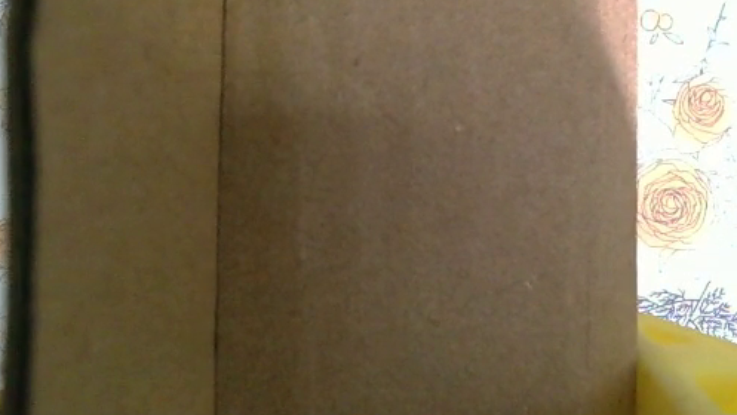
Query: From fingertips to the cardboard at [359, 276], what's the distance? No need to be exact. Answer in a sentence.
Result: The cardboard at [359, 276] is located 0.04 meters from the end effector's fingertips.
